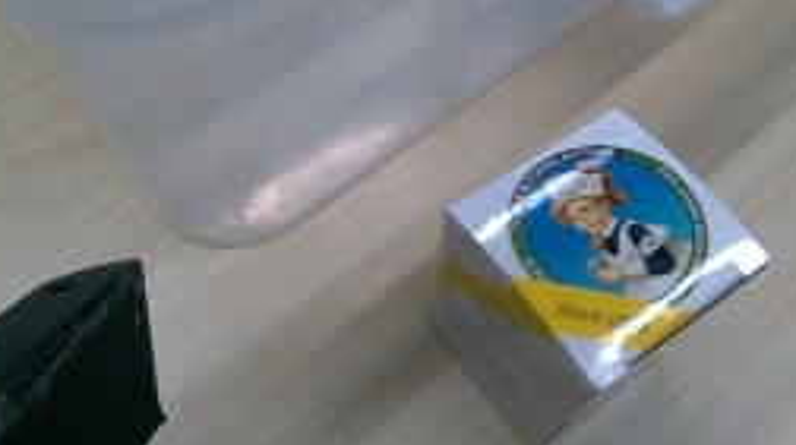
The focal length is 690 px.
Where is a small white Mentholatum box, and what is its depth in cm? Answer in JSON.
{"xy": [598, 247], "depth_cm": 12.8}
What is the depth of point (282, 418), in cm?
17.6
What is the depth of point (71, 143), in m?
0.211
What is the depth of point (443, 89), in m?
0.211
